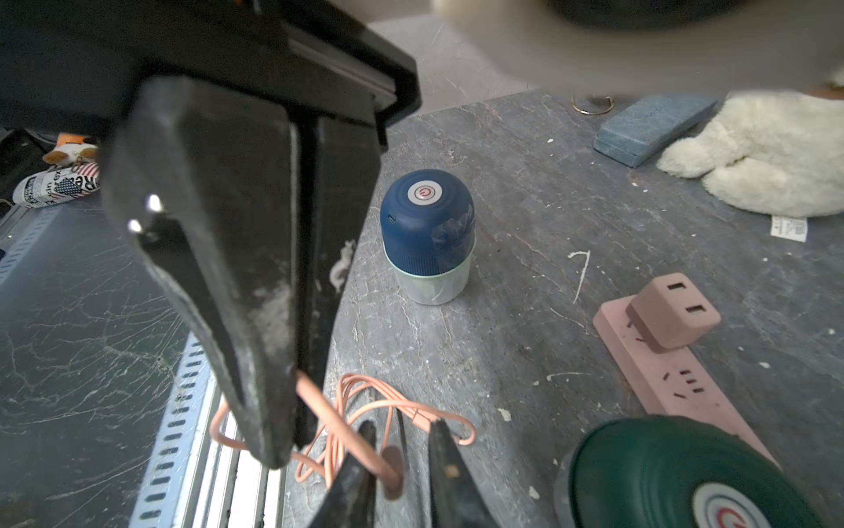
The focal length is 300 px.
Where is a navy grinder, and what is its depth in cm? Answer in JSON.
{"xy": [427, 219], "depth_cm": 23.5}
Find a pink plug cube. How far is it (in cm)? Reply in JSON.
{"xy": [671, 315], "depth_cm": 20.9}
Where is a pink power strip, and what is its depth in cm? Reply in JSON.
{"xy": [676, 379], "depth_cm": 22.2}
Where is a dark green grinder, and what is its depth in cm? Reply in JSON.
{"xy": [662, 480], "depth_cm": 12.9}
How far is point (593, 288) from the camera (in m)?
0.302
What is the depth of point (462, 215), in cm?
24.0
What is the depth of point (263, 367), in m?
0.068
